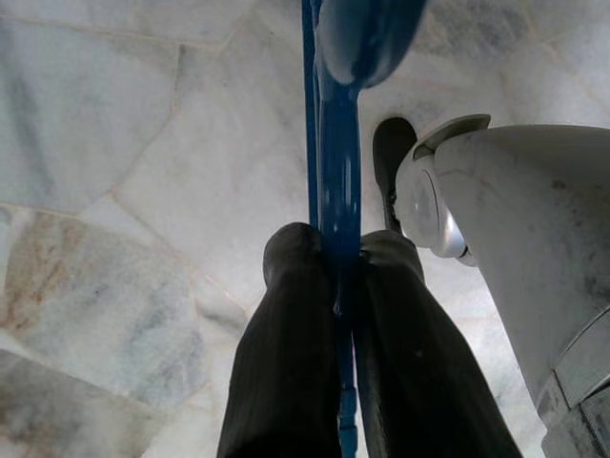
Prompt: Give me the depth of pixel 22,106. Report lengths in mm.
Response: Its depth is about 629 millimeters.

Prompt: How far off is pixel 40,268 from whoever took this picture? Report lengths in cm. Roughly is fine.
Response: Close to 70 centimeters.

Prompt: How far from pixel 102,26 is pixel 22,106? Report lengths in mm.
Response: Approximately 191 millimeters.

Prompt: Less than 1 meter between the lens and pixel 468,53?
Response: Yes

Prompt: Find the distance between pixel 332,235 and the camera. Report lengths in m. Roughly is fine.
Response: I'd say 0.08 meters.

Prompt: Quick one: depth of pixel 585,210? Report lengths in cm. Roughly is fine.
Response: The camera is 13 centimeters from pixel 585,210.

